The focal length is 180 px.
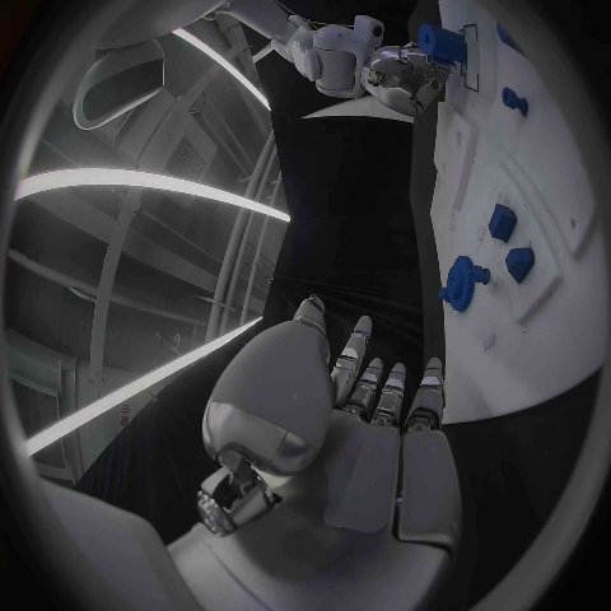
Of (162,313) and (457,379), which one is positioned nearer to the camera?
(457,379)

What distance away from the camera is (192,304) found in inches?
69.37

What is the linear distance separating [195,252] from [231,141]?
46.41 inches

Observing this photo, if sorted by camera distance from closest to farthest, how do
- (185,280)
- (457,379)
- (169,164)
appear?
(457,379) → (169,164) → (185,280)

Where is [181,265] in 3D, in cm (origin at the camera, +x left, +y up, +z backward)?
(137.0, 35.4, -157.3)

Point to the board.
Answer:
(549, 141)

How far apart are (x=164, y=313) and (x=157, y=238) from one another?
635 millimetres

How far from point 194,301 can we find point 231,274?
1.677 feet

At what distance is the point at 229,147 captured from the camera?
1657 millimetres

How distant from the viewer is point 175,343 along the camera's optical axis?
1628mm

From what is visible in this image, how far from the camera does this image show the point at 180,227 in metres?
1.490

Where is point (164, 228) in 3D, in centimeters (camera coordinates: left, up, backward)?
(146.6, 63.8, -135.6)

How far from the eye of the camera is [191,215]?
5.153 feet

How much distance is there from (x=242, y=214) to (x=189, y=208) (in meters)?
0.637

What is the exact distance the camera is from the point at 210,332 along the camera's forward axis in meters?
1.813

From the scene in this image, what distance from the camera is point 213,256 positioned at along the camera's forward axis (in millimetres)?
1883

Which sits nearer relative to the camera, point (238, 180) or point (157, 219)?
point (157, 219)

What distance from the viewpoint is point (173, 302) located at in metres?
1.563
